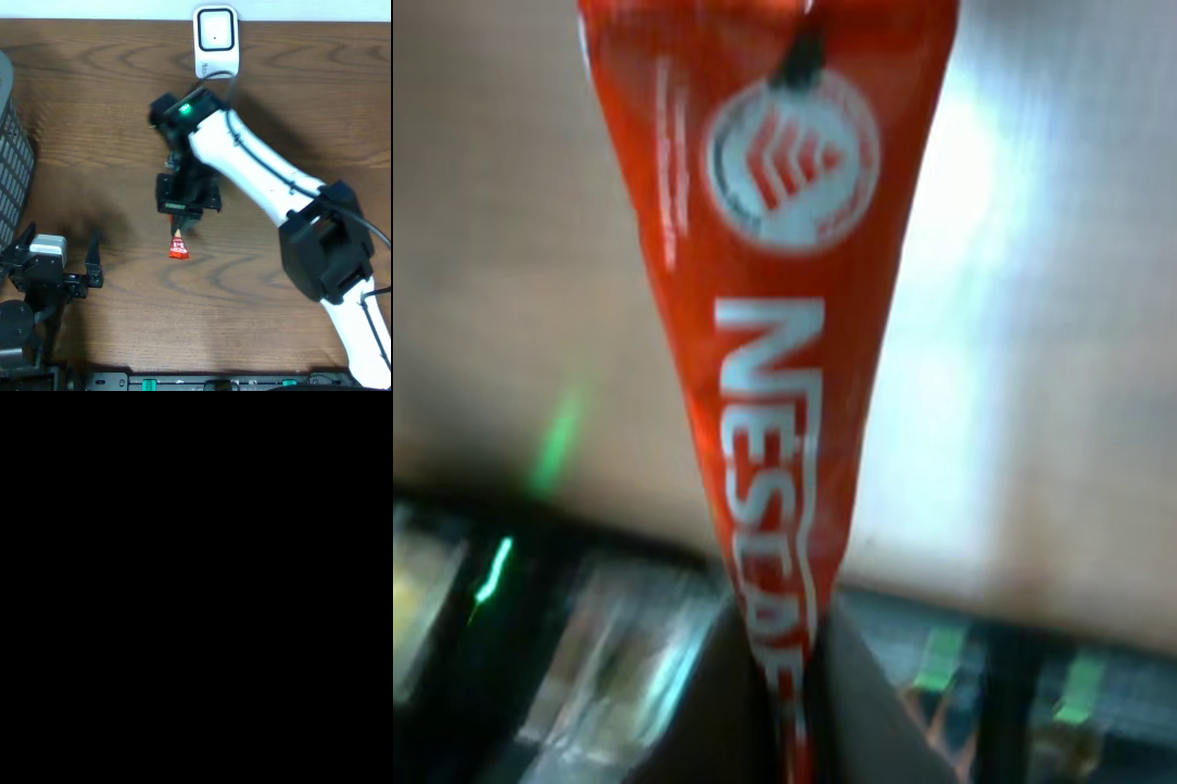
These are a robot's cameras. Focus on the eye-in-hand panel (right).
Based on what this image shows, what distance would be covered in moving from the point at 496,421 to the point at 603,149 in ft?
0.506

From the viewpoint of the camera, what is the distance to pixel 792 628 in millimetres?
72

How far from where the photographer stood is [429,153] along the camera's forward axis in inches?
6.14

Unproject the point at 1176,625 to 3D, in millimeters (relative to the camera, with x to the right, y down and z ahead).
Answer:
(151, 91, 275)

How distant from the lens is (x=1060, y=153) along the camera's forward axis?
122mm

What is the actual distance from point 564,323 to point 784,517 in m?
0.150

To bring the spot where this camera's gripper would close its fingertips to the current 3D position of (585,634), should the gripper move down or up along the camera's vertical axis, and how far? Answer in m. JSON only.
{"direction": "down", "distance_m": 0.087}

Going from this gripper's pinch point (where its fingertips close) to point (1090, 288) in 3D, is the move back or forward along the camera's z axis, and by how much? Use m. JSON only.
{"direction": "forward", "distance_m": 0.050}

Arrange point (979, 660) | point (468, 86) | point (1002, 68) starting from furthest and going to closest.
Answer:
point (979, 660)
point (468, 86)
point (1002, 68)

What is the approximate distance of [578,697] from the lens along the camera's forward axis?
339mm

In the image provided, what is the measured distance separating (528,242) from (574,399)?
0.247 ft

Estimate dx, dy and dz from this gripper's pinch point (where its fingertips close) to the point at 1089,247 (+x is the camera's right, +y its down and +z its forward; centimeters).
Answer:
(6.1, -6.2, 4.1)

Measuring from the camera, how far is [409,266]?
19.5 centimetres

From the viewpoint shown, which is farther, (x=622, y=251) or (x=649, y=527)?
(x=649, y=527)

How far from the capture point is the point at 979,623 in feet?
1.062

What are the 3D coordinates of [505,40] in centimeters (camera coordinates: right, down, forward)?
(-5.2, -6.5, 12.8)

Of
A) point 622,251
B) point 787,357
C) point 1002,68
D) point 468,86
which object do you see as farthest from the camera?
point 622,251

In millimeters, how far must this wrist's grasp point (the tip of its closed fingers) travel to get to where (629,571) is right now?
279

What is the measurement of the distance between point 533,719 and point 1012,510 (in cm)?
24.4

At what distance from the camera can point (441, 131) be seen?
15.0cm

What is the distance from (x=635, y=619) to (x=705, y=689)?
30.6 centimetres

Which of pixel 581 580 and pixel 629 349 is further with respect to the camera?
pixel 581 580

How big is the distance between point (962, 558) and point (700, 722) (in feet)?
0.743

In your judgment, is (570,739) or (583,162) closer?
(583,162)

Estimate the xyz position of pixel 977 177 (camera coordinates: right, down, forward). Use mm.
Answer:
(35, -39, 129)

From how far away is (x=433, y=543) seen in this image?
1.223 feet

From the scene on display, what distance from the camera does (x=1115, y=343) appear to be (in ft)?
0.512
